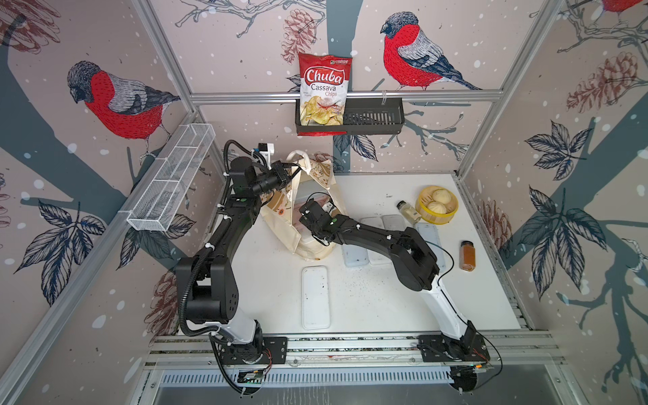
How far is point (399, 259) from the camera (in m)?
0.545
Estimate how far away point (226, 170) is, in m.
0.635
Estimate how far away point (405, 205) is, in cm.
106.0
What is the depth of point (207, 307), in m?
0.456
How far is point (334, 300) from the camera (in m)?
0.844
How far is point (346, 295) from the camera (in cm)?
85.5
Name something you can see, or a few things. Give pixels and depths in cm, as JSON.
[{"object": "white pencil case in bag", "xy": [315, 278], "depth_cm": 86.8}, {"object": "glass spice jar black lid", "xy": [408, 211], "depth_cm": 104.1}, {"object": "white wire mesh shelf", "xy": [187, 155], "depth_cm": 87.1}]
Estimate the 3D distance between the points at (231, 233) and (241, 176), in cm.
16.0
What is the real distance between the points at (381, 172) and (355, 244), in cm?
68.1
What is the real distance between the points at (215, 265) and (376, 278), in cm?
60.7
